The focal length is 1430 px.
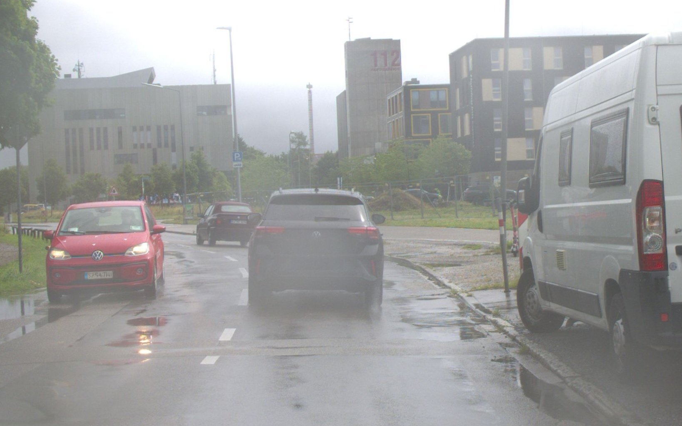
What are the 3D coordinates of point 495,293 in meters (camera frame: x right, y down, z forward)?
(2.11, 1.09, 19.60)

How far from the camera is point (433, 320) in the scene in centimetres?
1759

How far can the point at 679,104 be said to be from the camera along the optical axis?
9.45 m

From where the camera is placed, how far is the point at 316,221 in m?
17.8

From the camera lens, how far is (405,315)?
1749 centimetres

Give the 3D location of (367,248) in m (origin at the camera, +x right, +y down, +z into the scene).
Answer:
(0.33, 0.43, 17.77)

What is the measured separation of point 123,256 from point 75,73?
15.6m

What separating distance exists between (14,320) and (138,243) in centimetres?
429

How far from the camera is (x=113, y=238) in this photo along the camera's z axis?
22.0 metres

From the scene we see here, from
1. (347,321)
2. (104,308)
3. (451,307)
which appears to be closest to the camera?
(347,321)

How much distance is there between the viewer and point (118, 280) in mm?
21636

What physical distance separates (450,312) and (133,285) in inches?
238

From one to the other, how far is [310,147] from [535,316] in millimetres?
4693

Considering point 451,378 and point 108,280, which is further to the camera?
point 108,280

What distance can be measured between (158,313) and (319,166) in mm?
5285

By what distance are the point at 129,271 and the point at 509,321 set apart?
22.9 ft

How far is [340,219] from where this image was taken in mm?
17872

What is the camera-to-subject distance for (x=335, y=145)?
58.2ft

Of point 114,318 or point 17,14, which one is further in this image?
point 17,14

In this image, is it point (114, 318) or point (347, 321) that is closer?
point (347, 321)

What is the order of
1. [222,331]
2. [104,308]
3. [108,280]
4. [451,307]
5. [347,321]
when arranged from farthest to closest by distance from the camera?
[108,280]
[104,308]
[451,307]
[347,321]
[222,331]

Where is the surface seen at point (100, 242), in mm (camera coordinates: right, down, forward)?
(-3695, 452, 21969)

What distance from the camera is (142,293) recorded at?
71.2ft
